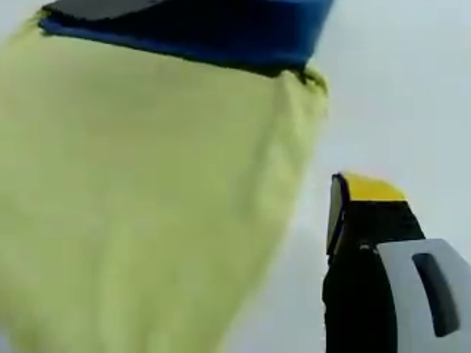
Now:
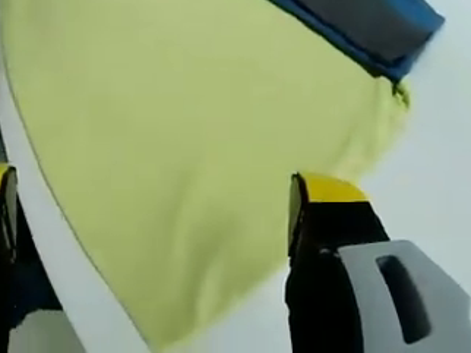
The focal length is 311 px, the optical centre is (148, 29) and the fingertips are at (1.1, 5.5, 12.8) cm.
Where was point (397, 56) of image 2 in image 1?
[294, 44]
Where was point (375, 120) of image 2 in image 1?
[289, 119]
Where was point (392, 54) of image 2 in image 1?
[288, 45]
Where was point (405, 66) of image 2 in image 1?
[307, 48]
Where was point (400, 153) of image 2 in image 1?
[330, 136]
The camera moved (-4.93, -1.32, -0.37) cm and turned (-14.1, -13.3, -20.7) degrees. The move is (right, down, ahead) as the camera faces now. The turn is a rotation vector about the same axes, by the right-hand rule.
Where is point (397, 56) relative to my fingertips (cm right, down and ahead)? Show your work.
Match in image 1: (294, 44)
Lens distortion: too large to triangulate
Estimated depth: about 20.3 cm
Right of the camera: about 21.3 cm
Down from the camera: about 2.3 cm
Offset = (right, down, depth) - fingertips = (21.3, 2.3, 20.3) - (1.1, 5.5, 12.8) = (20.2, -3.2, 7.5) cm
Is that point where the fingertips would close? no
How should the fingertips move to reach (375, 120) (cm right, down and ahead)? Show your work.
Match in image 1: (289, 119)
Lens distortion: too large to triangulate
Estimated depth: about 17.4 cm
Right of the camera: about 16.4 cm
Down from the camera: about 6.6 cm
Offset = (right, down, depth) - fingertips = (16.4, 6.6, 17.4) - (1.1, 5.5, 12.8) = (15.3, 1.1, 4.6) cm
Is that point where the fingertips would close? no
